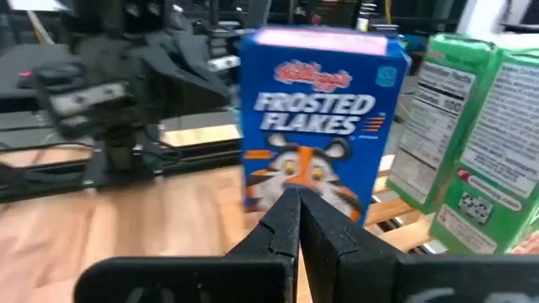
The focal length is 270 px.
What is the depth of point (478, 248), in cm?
15.6
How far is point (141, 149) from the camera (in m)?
0.510
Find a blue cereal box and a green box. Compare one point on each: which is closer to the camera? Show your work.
Blue cereal box: pixel (322, 75), depth ≈ 12.1 cm
Green box: pixel (446, 105), depth ≈ 17.3 cm
Depths: 12.1 < 17.3
Answer: blue cereal box
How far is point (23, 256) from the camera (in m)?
0.351
